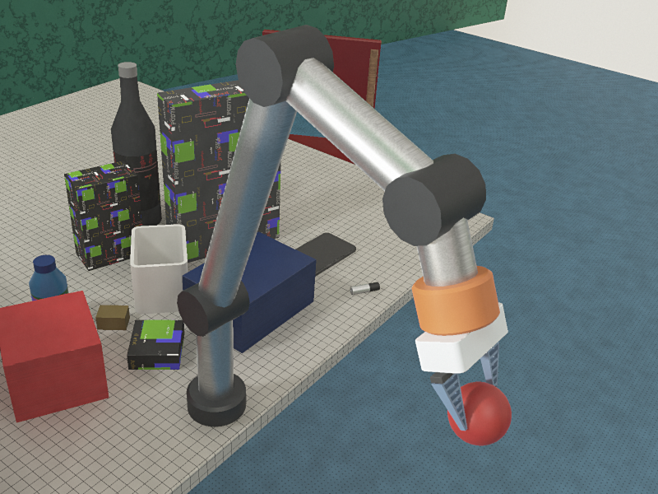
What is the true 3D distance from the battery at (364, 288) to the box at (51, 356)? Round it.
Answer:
52 centimetres
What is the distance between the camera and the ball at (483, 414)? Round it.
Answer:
64 centimetres
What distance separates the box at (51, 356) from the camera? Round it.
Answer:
94 centimetres
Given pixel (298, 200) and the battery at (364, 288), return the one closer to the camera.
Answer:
The battery at (364, 288)
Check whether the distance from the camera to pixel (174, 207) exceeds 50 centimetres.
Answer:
Yes
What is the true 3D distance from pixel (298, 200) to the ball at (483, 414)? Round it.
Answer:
92 centimetres
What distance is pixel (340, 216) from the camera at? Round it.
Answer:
146 centimetres
